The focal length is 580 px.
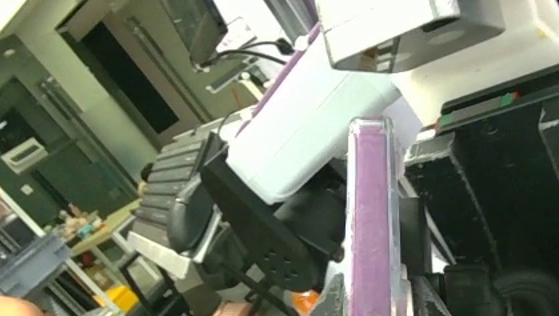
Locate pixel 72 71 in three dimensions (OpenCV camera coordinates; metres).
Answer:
(-1.752, -0.730, 5.537)

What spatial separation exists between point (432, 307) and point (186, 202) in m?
0.529

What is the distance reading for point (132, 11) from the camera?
18.339 ft

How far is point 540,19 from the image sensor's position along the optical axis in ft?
0.532

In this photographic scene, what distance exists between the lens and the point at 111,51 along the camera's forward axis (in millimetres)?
5597

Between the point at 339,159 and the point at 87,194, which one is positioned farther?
the point at 87,194

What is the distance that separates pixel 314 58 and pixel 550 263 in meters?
0.191

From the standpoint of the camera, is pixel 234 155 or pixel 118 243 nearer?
pixel 234 155

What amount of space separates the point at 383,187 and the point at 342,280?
0.024m

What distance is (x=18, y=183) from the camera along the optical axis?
5.344 m

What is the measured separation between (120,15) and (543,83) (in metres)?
5.722

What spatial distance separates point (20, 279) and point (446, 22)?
139.08 inches

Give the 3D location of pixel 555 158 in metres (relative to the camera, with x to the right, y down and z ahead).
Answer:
(0.080, -0.001, 0.157)

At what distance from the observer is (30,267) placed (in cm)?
336.7

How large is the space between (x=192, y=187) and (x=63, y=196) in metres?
5.143

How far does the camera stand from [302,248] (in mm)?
435

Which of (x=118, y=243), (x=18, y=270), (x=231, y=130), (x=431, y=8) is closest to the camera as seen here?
(x=431, y=8)

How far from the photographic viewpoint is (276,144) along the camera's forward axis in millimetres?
393

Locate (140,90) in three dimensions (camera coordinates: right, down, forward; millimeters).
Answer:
(-1218, -597, 5655)

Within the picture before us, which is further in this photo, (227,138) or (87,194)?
(87,194)

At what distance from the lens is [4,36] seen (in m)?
5.451

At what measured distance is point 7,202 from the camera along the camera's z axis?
342.9 centimetres

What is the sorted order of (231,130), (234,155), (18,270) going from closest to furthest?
1. (234,155)
2. (231,130)
3. (18,270)
